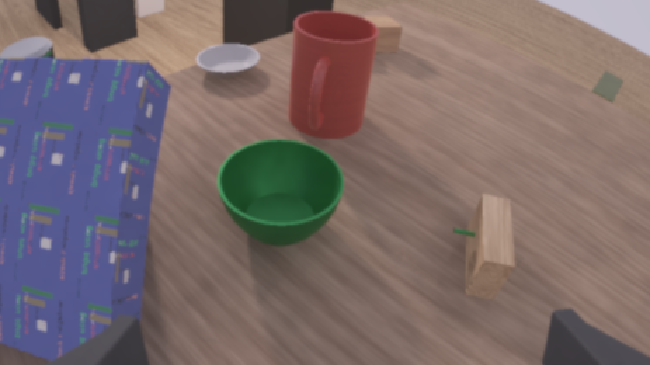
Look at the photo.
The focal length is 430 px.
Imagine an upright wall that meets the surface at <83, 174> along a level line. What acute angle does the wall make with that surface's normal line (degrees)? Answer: ~41 degrees
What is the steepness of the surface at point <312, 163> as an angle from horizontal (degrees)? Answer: ~75 degrees
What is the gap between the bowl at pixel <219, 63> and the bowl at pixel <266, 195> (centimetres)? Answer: ~19 cm
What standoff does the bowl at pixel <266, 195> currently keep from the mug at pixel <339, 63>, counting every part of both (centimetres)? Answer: ~4 cm
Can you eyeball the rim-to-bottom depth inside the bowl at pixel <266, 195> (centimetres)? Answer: ~4 cm
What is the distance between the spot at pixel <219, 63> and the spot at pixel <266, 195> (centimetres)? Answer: ~26 cm
